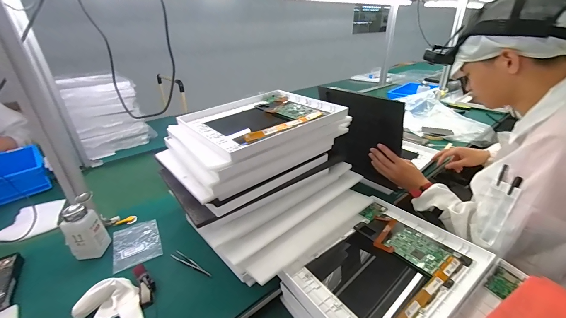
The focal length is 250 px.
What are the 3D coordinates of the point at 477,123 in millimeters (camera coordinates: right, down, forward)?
(878, -160, 1141)

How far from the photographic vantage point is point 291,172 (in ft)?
1.820

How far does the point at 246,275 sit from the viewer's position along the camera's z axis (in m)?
0.491

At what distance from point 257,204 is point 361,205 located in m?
0.239

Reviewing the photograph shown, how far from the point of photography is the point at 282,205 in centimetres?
53.2

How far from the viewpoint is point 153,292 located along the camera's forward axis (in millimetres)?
477

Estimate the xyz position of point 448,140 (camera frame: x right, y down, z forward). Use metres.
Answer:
(0.685, -0.078, 1.051)

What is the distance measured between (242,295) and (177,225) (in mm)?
269

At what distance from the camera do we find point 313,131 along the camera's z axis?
1.743ft

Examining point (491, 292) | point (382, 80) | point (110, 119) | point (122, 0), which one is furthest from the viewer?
point (382, 80)

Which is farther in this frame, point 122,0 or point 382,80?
point 382,80

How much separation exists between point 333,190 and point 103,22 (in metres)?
0.843

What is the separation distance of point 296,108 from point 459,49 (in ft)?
1.349

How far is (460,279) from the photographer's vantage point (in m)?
0.414

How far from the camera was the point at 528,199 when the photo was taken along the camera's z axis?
0.461 metres

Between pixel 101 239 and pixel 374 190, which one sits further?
pixel 374 190

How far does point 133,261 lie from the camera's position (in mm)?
550

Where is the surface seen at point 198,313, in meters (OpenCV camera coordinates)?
(-0.149, 0.273, 0.446)

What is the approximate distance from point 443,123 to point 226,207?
113.6 cm

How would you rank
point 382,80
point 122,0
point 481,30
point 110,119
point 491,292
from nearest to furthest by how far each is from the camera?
point 491,292 < point 481,30 < point 122,0 < point 110,119 < point 382,80

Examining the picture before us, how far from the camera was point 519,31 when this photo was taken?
1.641ft

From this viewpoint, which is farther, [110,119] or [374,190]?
[110,119]

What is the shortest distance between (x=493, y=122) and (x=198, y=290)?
1.466 meters
